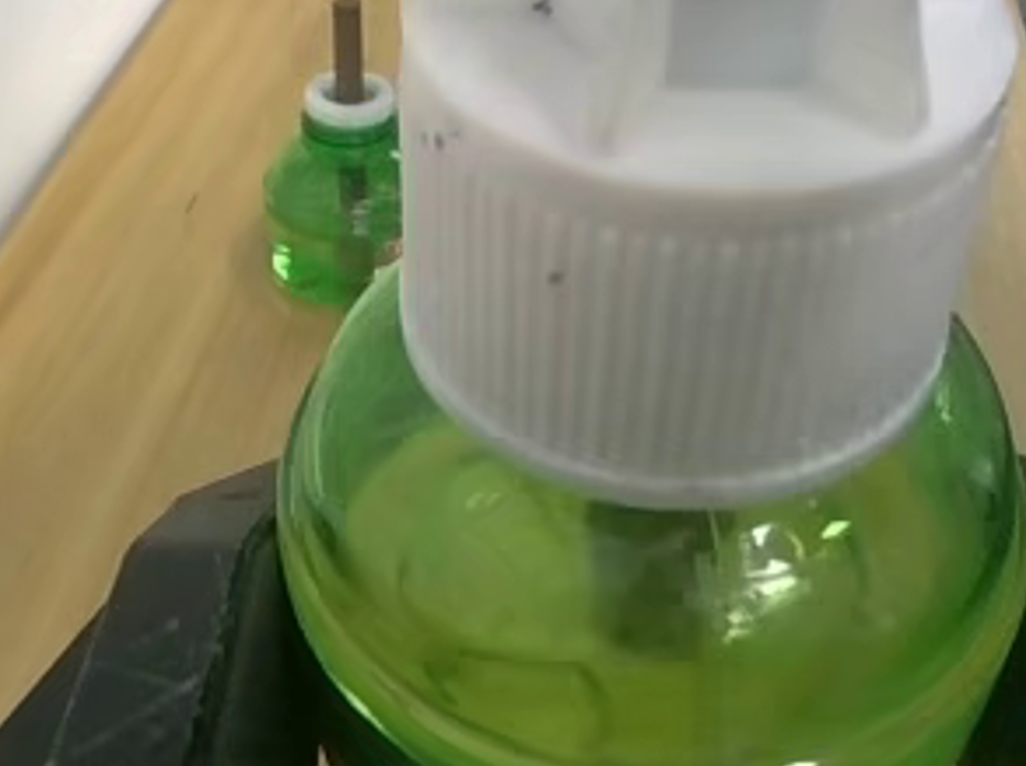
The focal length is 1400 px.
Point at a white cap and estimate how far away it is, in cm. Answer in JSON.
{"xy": [712, 47], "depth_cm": 5.6}
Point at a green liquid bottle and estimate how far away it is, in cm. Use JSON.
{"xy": [635, 739], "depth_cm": 6.8}
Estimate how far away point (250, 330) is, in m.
0.33
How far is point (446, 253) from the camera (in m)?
0.06
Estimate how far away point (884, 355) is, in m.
0.06
